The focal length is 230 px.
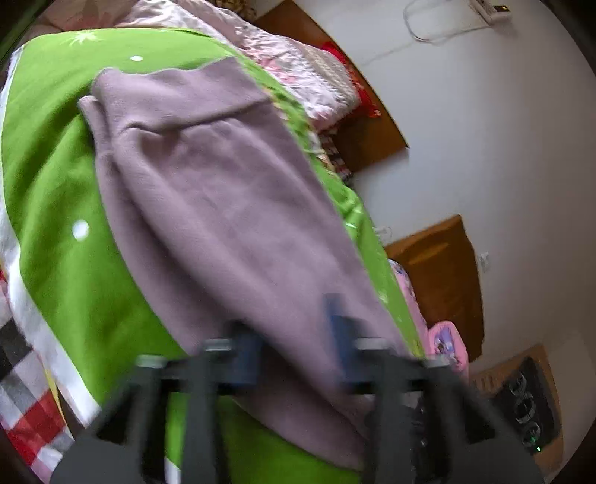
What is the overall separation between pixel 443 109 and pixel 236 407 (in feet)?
5.765

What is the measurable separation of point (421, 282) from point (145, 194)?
1.808 metres

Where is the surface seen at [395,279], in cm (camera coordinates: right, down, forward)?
(26.6, 9.3, 58.2)

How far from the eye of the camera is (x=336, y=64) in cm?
98.1

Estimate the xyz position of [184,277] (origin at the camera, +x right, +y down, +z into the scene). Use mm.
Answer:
(-50, 14, 93)

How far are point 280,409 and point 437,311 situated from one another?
196.9cm

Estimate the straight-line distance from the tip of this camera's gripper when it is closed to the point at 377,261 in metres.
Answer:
0.377

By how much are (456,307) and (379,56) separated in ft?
6.683

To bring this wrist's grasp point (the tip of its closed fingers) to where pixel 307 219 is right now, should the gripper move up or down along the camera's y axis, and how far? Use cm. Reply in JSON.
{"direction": "up", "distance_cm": 5.7}

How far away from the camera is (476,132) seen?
1095 mm

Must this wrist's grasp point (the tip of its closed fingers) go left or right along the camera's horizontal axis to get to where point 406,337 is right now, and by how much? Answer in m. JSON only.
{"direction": "right", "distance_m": 0.266}

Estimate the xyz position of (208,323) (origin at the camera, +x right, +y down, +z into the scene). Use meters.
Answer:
(-0.039, 0.035, 0.094)

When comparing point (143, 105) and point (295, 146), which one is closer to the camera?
point (143, 105)

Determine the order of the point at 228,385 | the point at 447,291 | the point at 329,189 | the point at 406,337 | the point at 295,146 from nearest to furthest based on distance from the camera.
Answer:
the point at 228,385, the point at 295,146, the point at 329,189, the point at 406,337, the point at 447,291

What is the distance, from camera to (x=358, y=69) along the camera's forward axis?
1162 mm

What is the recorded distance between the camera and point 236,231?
13.2 centimetres

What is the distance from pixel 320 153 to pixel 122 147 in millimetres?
343

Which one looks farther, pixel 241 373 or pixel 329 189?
pixel 329 189

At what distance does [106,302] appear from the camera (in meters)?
0.075

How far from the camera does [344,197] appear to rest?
1.303ft

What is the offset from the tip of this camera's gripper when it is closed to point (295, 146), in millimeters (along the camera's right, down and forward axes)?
(-1, -119, 54)

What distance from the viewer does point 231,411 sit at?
0.299 feet

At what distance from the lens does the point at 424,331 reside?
4.724ft

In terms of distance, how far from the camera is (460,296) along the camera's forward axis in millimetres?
1543

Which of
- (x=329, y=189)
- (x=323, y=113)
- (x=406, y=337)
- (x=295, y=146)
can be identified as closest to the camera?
(x=295, y=146)

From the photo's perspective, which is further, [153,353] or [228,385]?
[153,353]

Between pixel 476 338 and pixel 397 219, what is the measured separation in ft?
5.339
